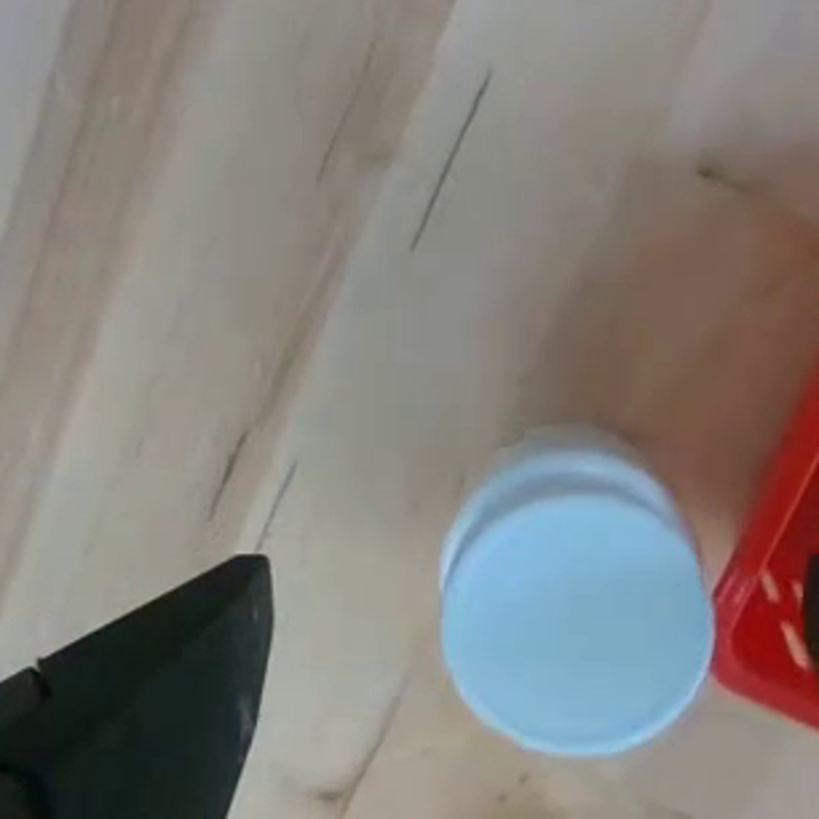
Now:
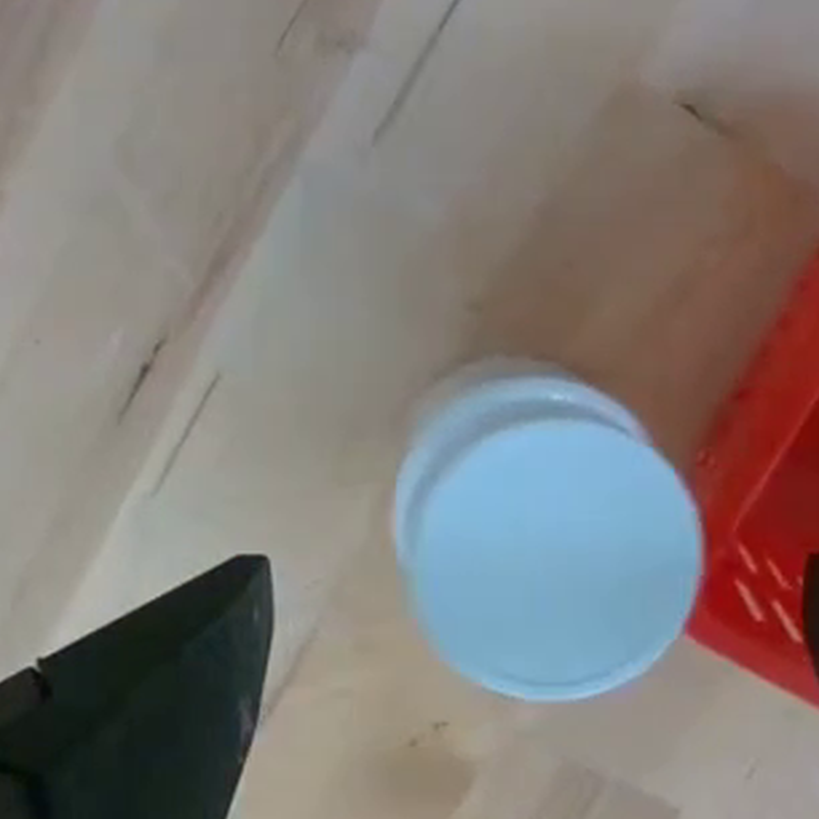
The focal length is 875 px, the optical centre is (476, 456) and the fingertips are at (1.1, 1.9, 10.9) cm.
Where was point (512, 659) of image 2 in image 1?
[544, 719]
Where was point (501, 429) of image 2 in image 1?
[523, 504]
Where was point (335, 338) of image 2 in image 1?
[396, 422]
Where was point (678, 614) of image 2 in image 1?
[698, 665]
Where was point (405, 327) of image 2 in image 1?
[458, 407]
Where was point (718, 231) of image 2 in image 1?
[748, 286]
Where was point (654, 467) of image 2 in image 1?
[659, 532]
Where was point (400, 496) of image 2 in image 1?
[443, 568]
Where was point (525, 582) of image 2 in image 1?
[549, 646]
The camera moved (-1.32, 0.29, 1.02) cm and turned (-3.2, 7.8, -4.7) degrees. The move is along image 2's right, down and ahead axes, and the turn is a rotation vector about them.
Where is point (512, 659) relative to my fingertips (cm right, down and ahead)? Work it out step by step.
Match in image 1: (544, 719)
Lens distortion: small
Corrected for the turn = (544, 719) rotated by (3.2, -7.8, 4.7) degrees = (405, 666)
Parallax in x = 405 − 512 = -107 px
Pixels from centre = 405 − 476 = -71 px
Depth = (focal length × move right − pixels from centre × move ahead) ÷ parallax = (875 × (-1.32) − (-71) × 1.02) ÷ (-107) = (-1155 − (-72.42)) ÷ (-107) = -1082.58 ÷ (-107) = 10.1 cm
Right of the camera = (x − centre x) × depth ÷ focal length = (512 − 476) × 10.1 ÷ 875 = 0.4 cm
Down from the camera = (y − centre y) × depth ÷ focal length = (659 − 456) × 10.1 ÷ 875 = 2.3 cm
Offset = (right, down, depth) − fingertips = (0.4, 2.3, 10.1) − (1.1, 1.9, 10.9) = (-0.7, 0.4, -0.8) cm
If I closed now, would that point be between the fingertips? yes
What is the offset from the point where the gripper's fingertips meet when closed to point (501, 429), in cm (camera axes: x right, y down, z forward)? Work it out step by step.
Match in image 1: (523, 504)
Lens distortion: small
Corrected for the turn = (523, 504) rotated by (3.2, -7.8, 4.7) degrees = (402, 454)
Parallax in x = 402 − 501 = -99 px
Pixels from centre = 402 − 476 = -74 px
Depth = (focal length × move right − pixels from centre × move ahead) ÷ parallax = (875 × (-1.32) − (-74) × 1.02) ÷ (-99) = (-1155 − (-75.48)) ÷ (-99) = -1079.52 ÷ (-99) = 10.9 cm
Right of the camera = (x − centre x) × depth ÷ focal length = (501 − 476) × 10.9 ÷ 875 = 0.3 cm
Down from the camera = (y − centre y) × depth ÷ focal length = (429 − 456) × 10.9 ÷ 875 = -0.3 cm
Offset = (right, down, depth) − fingertips = (0.3, -0.3, 10.9) − (1.1, 1.9, 10.9) = (-0.8, -2.2, 0.0) cm
If I closed now, would that point be between the fingertips? no
